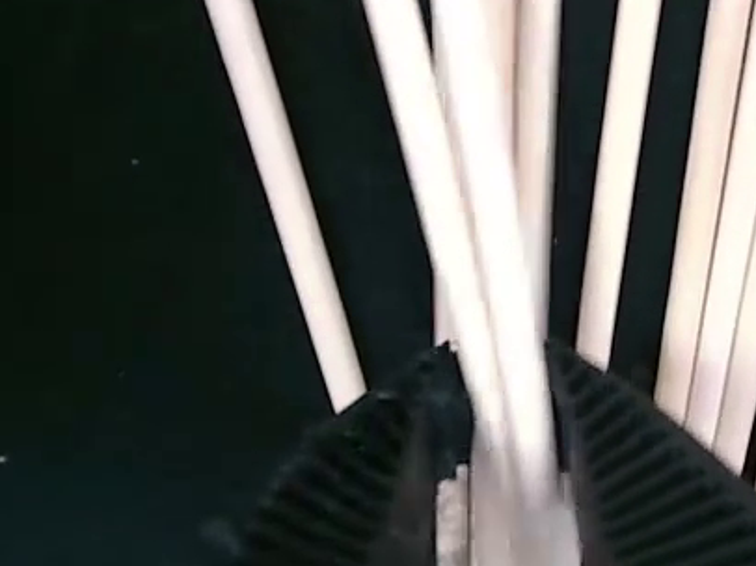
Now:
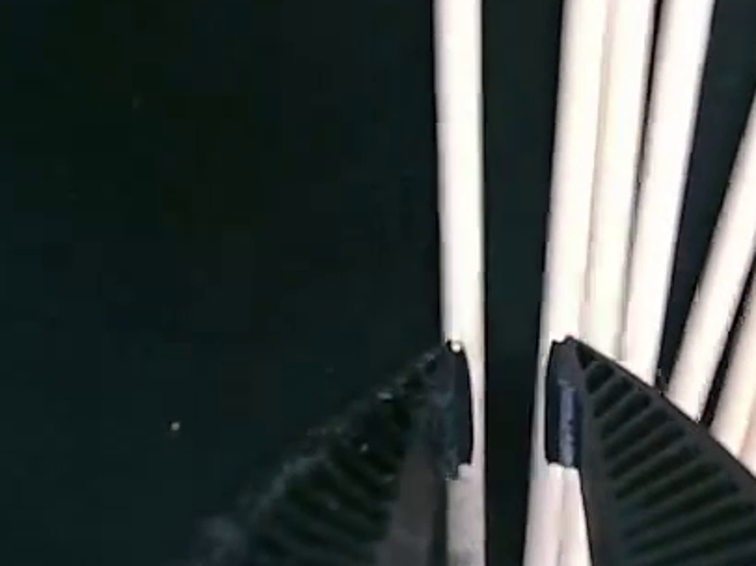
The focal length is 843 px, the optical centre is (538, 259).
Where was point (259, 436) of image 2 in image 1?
[86, 453]
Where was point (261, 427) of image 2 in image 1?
[84, 445]
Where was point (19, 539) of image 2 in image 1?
out of view
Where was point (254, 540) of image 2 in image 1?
on the gripper
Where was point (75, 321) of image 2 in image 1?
out of view
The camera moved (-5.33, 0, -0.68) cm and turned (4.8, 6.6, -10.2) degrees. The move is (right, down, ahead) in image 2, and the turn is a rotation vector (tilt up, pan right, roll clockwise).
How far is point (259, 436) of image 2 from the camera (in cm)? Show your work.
In image 1: (86, 453)
Lens distortion: small
Without the rotation = (86, 453) rotated by (-4.8, -6.6, 10.2) degrees = (-96, 445)
Disparity in x = -96 − 259 = -355 px
Pixels from centre = -96 − 538 = -634 px
Depth = (focal length × move right − pixels from centre × move ahead) / disparity = (843 × (-5.33) − (-634) × (-0.68)) / (-355) = (-4493.19 − 431.12) / (-355) = -4924.31 / (-355) = 13.9 cm
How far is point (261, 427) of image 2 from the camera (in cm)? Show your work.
In image 1: (84, 445)
Lens distortion: small
Without the rotation = (84, 445) rotated by (-4.8, -6.6, 10.2) degrees = (-96, 436)
Disparity in x = -96 − 261 = -357 px
Pixels from centre = -96 − 538 = -634 px
Depth = (focal length × move right − pixels from centre × move ahead) / disparity = (843 × (-5.33) − (-634) × (-0.68)) / (-357) = (-4493.19 − 431.12) / (-357) = -4924.31 / (-357) = 13.8 cm
